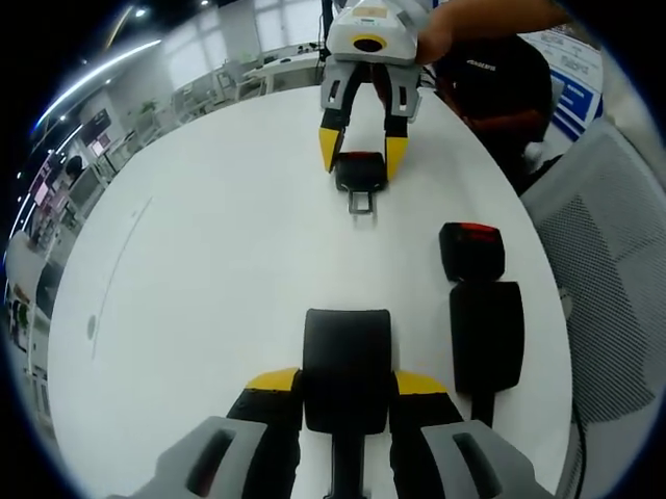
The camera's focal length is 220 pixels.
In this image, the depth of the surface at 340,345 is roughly 4.1 in.
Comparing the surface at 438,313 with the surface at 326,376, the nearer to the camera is the surface at 326,376.
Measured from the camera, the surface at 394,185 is 8.6 in away.
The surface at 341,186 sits 8.0 in from the camera.
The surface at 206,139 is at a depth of 13.6 in.
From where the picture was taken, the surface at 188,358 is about 5.4 in away.
